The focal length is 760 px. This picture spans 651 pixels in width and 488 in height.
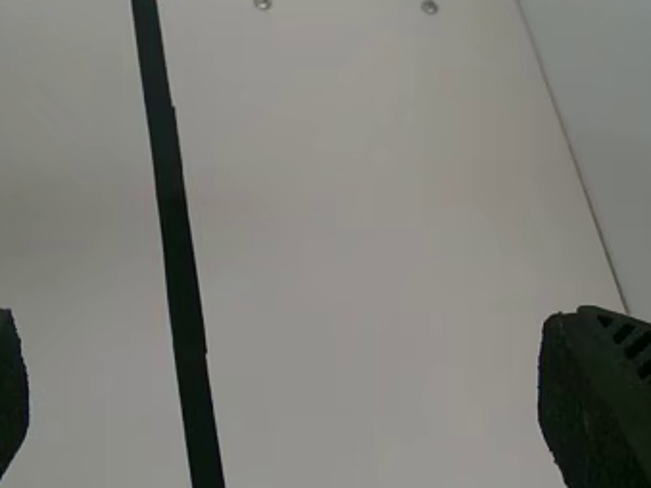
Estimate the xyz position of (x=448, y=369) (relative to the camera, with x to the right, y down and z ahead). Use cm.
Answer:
(8.0, 8.2, 48.6)

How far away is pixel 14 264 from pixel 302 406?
0.191m

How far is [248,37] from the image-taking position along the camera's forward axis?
56.7 cm

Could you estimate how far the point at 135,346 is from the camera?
0.444 m

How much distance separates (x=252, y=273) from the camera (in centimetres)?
48.3

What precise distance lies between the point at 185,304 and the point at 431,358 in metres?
0.160

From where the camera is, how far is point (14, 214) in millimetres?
464

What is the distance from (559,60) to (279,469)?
0.390m

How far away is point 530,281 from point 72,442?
12.61 inches

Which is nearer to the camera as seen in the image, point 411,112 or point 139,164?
point 139,164

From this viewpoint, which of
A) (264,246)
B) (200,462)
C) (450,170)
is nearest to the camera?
(200,462)

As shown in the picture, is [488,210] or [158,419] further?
[488,210]

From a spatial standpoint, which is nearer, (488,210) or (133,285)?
(133,285)

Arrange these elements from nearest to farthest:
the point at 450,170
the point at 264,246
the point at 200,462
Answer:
the point at 200,462 < the point at 264,246 < the point at 450,170

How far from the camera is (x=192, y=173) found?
0.506 metres

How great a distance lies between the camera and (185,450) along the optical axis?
0.424 metres

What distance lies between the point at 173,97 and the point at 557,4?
12.27 inches

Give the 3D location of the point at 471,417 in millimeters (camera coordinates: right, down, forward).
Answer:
(93, 111, 475)

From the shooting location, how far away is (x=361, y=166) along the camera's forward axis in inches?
21.28

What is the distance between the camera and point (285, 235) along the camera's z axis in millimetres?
501

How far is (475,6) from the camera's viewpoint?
2.100ft

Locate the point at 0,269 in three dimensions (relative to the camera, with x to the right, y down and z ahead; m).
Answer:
(-0.191, 0.016, 0.447)

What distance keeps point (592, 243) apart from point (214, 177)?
0.282 m
